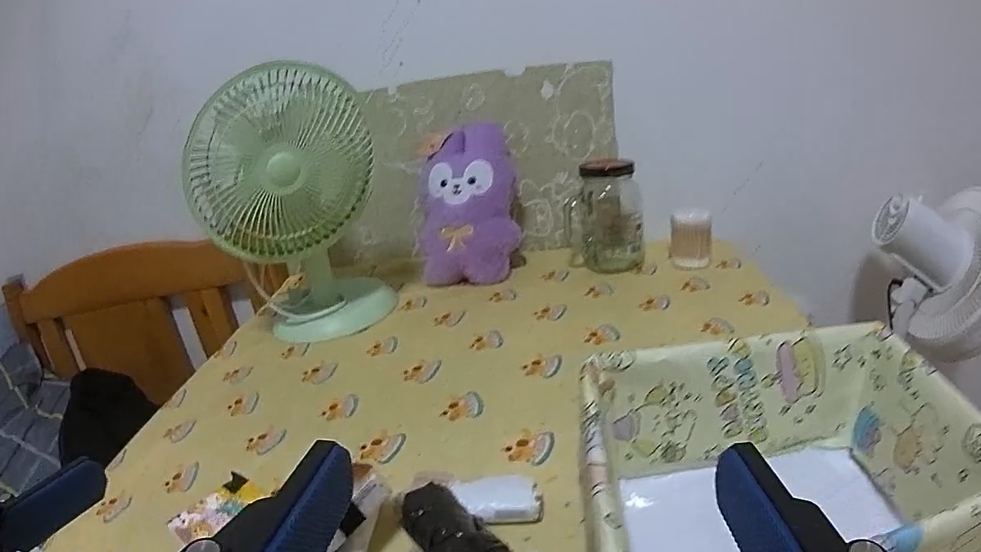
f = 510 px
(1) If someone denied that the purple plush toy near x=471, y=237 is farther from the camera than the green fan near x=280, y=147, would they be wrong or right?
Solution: Wrong
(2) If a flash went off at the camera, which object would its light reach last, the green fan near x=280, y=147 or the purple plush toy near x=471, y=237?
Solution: The purple plush toy
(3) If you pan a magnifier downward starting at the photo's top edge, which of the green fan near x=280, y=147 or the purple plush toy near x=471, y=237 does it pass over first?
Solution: The green fan
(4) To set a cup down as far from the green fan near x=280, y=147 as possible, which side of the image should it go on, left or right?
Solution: Right
